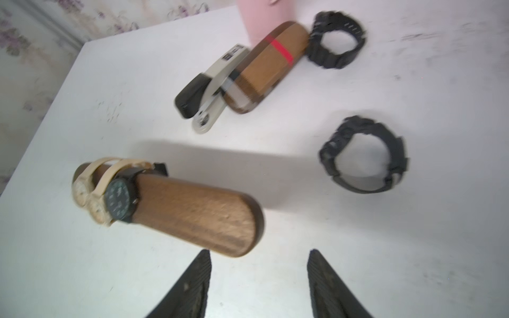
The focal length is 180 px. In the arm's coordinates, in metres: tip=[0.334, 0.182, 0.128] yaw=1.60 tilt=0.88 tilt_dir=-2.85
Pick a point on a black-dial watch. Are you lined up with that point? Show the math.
Black-dial watch: at (121, 193)
Going straight down, the gripper lands at: (289, 246)
Offset right in the image ≈ -0.157 m
Offset up in the image ≈ 0.046 m
Image right, in the arm's axes = (cos(yaw), sin(yaw)) = (cos(1.60), sin(1.60)) = (-0.029, 1.000)
Image up, in the arm's axes = (-sin(yaw), cos(yaw)) = (-1.000, -0.029)
Move = offset right × image right + offset up × image up = -0.157 × (-0.029, 1.000) + 0.046 × (-1.000, -0.029) = (-0.041, -0.158) m
New position = tip + move = (0.334, 0.182) + (-0.041, -0.158) = (0.293, 0.024) m
Distance to move = √((-0.041)² + (-0.158)²) = 0.163 m
Lined up (within 0.02 m)? 0.163 ≥ 0.02, so no
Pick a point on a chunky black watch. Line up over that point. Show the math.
Chunky black watch: at (356, 125)
Going straight down, the gripper lands at: (289, 246)
Offset right in the image ≈ 0.080 m
Offset up in the image ≈ 0.108 m
Image right, in the arm's axes = (cos(yaw), sin(yaw)) = (cos(1.60), sin(1.60)) = (-0.029, 1.000)
Image up, in the arm's axes = (-sin(yaw), cos(yaw)) = (-1.000, -0.029)
Move = offset right × image right + offset up × image up = 0.080 × (-0.029, 1.000) + 0.108 × (-1.000, -0.029) = (-0.110, 0.077) m
New position = tip + move = (0.334, 0.182) + (-0.110, 0.077) = (0.224, 0.259) m
Distance to move = √((-0.110)² + 0.077²) = 0.134 m
Lined up before moving (within 0.02 m)? 0.134 ≥ 0.02, so no
